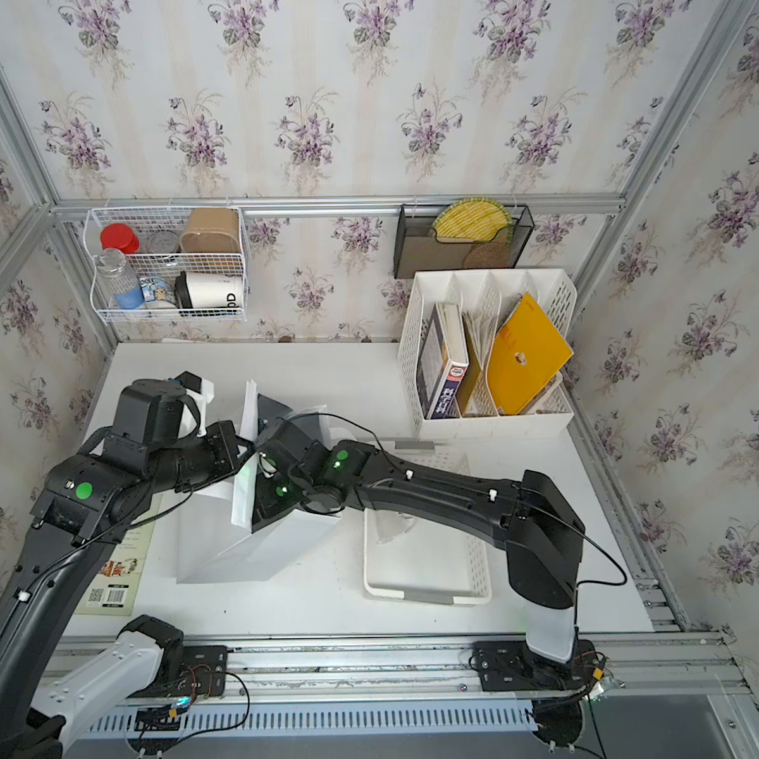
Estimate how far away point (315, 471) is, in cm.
62.1
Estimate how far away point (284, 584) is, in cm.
84.2
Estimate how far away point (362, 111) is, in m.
0.855
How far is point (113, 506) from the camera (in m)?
0.421
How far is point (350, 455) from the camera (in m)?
0.597
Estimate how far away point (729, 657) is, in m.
0.764
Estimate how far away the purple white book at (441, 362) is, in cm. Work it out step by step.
Edge pixels: (441, 303), (441, 420)
True span: about 24.2 cm
Apparent span = 420 - 303 = 117 px
Focal length: about 460 px
Depth = focal length * true span / apparent span = 460 * 24.2 / 117 = 95.1 cm
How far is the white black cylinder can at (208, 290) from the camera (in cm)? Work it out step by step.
Edge pixels: (174, 290), (243, 290)
True span: about 13.7 cm
Apparent span = 243 - 174 = 69 px
Depth = focal length * true span / apparent span = 460 * 13.7 / 69 = 91.3 cm
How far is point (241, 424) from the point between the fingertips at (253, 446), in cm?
3.6
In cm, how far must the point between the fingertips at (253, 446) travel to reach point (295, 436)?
7.7
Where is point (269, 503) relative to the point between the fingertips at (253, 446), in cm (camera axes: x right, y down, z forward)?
1.8, 9.3, 4.0
